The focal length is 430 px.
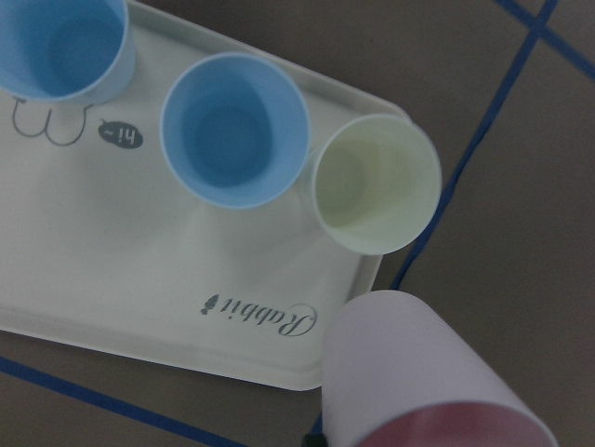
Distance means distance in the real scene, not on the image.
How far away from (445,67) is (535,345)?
255mm

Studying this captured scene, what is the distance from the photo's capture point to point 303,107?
0.225 metres

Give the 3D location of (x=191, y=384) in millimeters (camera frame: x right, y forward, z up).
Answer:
(-79, 319, -117)

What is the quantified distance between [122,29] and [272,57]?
9.8 cm

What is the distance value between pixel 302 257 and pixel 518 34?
243 mm

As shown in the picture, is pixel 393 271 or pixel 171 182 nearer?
pixel 171 182

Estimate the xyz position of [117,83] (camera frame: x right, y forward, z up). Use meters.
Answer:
(-0.103, 0.246, 0.081)

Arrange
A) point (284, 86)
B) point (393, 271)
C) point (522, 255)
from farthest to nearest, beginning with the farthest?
point (522, 255) → point (393, 271) → point (284, 86)

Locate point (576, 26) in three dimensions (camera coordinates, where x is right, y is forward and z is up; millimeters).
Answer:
(226, 348, 162)

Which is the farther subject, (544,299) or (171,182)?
(544,299)

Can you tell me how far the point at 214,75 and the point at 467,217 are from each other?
0.229 metres

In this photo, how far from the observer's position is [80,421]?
0.306m

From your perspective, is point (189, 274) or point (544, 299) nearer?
point (189, 274)

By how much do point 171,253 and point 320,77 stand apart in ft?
0.532

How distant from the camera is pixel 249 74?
0.783 ft

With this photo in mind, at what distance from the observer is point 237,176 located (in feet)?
0.986

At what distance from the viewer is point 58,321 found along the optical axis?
0.294 m

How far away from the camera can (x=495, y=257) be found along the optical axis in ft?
1.192

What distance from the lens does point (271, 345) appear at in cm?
32.9

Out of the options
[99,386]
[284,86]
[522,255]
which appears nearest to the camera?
[284,86]

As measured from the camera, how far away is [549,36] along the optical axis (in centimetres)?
34.4

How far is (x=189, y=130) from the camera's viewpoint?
280 millimetres

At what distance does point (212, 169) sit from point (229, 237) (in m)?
0.050
